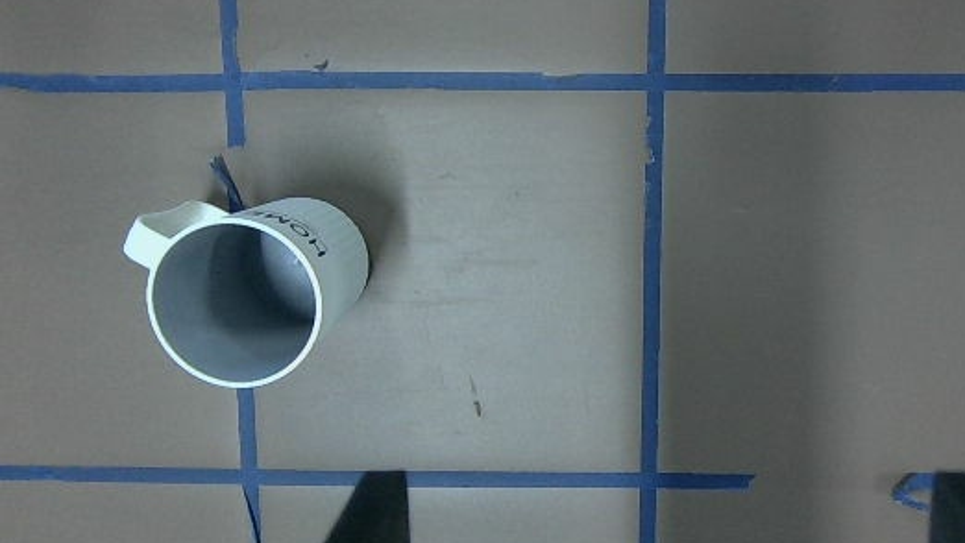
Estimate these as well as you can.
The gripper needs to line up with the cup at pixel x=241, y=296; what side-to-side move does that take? 21.5 centimeters left.
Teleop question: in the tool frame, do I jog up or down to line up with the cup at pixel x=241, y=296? The gripper should go down.
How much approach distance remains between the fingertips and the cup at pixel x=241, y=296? Around 31.8 centimeters forward.
